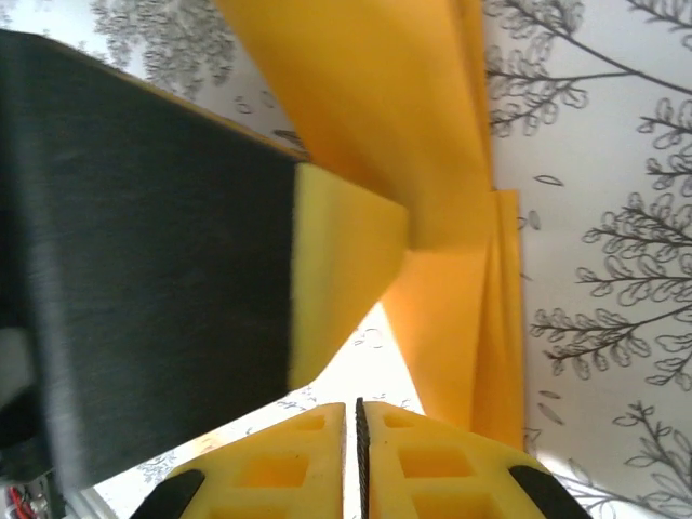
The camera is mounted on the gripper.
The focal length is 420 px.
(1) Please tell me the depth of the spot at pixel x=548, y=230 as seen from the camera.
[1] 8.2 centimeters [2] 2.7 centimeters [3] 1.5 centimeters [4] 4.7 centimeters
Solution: 1
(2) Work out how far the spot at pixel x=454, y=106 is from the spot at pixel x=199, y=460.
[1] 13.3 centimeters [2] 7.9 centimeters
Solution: 2
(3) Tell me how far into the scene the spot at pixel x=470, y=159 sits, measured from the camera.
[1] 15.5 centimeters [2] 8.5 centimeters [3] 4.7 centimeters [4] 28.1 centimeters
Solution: 2
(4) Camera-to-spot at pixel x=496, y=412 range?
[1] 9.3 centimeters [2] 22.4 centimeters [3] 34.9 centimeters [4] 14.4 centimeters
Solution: 1
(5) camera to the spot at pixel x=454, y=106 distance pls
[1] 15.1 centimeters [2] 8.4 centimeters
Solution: 2
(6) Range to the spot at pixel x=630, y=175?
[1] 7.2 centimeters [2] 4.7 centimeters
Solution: 1
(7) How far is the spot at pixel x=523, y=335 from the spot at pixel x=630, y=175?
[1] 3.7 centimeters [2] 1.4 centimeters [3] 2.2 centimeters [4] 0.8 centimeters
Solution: 1
